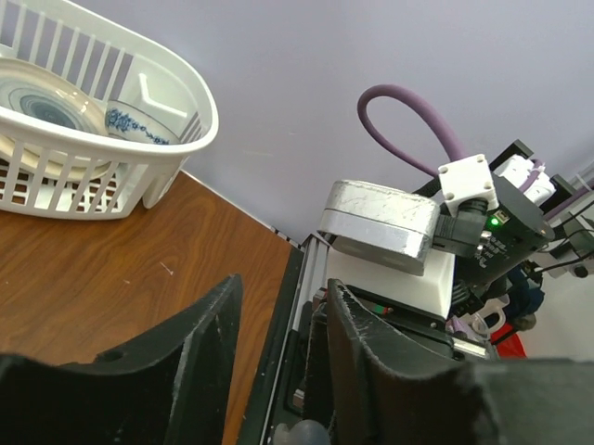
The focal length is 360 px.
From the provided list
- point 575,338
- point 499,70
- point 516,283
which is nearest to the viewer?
point 499,70

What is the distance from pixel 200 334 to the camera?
0.087m

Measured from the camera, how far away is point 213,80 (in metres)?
0.654

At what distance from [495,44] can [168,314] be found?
2.031 ft

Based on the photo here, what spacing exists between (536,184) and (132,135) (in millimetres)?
525

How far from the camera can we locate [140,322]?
1.433ft

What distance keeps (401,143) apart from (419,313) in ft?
1.768

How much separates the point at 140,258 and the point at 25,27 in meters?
0.387

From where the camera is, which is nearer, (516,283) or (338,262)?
(338,262)

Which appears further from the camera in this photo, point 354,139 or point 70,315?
point 354,139

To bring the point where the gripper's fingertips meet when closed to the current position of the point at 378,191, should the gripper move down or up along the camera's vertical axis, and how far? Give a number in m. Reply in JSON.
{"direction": "up", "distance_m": 0.037}

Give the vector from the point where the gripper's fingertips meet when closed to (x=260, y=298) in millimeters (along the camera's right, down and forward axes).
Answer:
(-61, 94, 436)

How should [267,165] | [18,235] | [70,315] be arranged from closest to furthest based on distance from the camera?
1. [70,315]
2. [18,235]
3. [267,165]

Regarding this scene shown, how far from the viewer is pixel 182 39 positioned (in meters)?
0.627

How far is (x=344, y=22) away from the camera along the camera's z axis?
0.570 meters

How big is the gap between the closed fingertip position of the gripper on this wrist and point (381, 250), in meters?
0.043

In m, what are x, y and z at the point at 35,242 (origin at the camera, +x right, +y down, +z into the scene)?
(-0.317, 0.020, 0.424)

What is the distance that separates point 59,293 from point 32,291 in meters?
0.025

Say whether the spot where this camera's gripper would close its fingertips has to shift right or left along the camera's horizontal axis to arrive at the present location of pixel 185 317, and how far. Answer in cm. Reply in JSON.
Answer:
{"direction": "left", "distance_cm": 2.4}

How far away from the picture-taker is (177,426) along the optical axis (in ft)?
0.225

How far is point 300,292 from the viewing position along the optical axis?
2.143ft

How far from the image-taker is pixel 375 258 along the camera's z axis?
0.502ft

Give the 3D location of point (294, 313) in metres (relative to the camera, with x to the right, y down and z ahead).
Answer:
(-0.014, 0.149, 0.609)

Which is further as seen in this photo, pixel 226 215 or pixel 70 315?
pixel 226 215

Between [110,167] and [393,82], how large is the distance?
45.4 cm

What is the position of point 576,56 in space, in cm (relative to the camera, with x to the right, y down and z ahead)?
(41.5, -25.7, 54.3)

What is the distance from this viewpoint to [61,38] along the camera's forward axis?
1.817 feet
